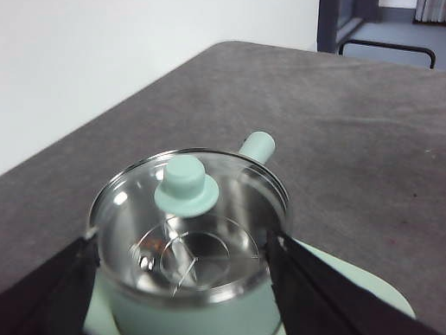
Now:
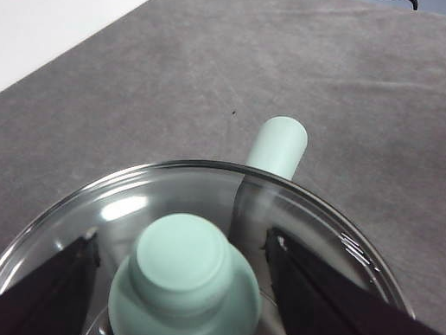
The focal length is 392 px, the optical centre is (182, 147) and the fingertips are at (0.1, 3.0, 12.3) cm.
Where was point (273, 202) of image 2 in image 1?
[243, 171]
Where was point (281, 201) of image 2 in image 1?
[247, 170]
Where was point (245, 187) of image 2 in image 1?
[228, 163]
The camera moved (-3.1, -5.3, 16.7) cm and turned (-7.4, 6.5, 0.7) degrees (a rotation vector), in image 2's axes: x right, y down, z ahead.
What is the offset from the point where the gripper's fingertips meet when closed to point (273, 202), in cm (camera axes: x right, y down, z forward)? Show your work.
In image 1: (243, 171)
Lens distortion: small
Corrected for the turn = (243, 171) rotated by (7.4, -6.5, -0.7) degrees = (198, 120)
Disparity in y = 120 - 202 = -82 px
Pixels from centre = 120 - 147 = -27 px
Depth = (focal length * move down - pixels from centre * move ahead) / disparity = (392 * (-5.3) - (-27) * 16.7) / (-82) = (-2077.6 - (-450.9)) / (-82) = -1626.7 / (-82) = 19.8 cm
Right of the camera = (x - centre x) * depth / focal length = (273 - 182) * 19.8 / 392 = 4.6 cm
Down from the camera = (y - centre y) * depth / focal length = (202 - 147) * 19.8 / 392 = 2.8 cm
Offset = (right, down, depth) - fingertips = (4.6, 2.8, 19.8) - (0.1, 3.0, 12.3) = (4.5, -0.2, 7.5) cm
If I closed now, would that point be between the fingertips? no
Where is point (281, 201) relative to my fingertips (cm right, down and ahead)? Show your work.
In image 1: (247, 170)
Lens distortion: small
Corrected for the turn = (247, 170) rotated by (7.4, -6.5, -0.7) degrees = (202, 119)
Disparity in y = 119 - 201 = -82 px
Pixels from centre = 119 - 147 = -28 px
Depth = (focal length * move down - pixels from centre * move ahead) / disparity = (392 * (-5.3) - (-28) * 16.7) / (-82) = (-2077.6 - (-467.6)) / (-82) = -1610 / (-82) = 19.6 cm
Right of the camera = (x - centre x) * depth / focal length = (281 - 182) * 19.6 / 392 = 5.0 cm
Down from the camera = (y - centre y) * depth / focal length = (201 - 147) * 19.6 / 392 = 2.7 cm
Offset = (right, down, depth) - fingertips = (5.0, 2.7, 19.6) - (0.1, 3.0, 12.3) = (4.9, -0.3, 7.3) cm
If I closed now, would that point be between the fingertips? no
